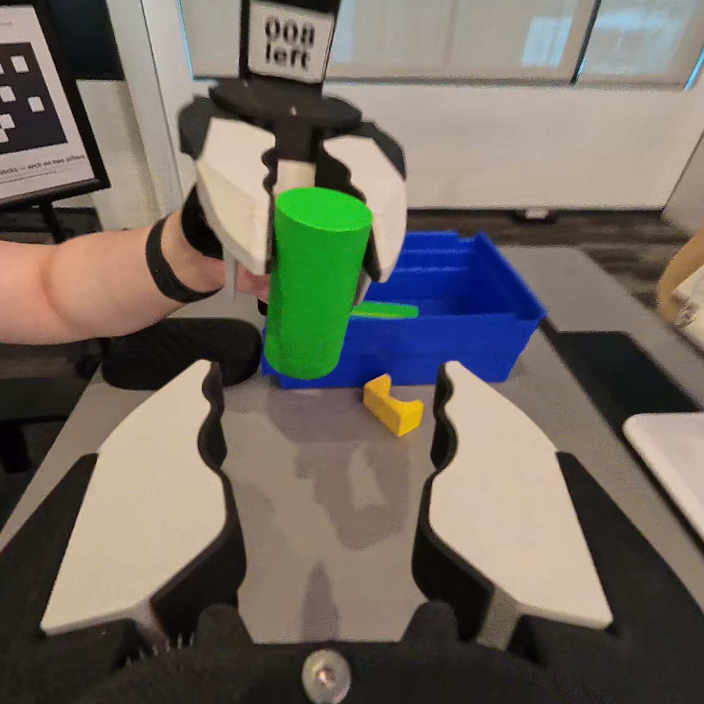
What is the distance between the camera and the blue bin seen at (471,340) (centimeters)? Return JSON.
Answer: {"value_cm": 44.6}
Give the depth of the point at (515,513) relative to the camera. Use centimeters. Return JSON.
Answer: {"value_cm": 7.5}
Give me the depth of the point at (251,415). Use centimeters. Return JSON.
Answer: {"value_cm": 44.7}
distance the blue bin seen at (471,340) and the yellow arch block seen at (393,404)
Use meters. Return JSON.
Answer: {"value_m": 0.108}
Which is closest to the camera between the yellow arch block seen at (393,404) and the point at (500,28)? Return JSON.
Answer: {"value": "yellow arch block seen at (393,404)"}
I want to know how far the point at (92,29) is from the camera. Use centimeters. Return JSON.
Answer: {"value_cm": 112.7}
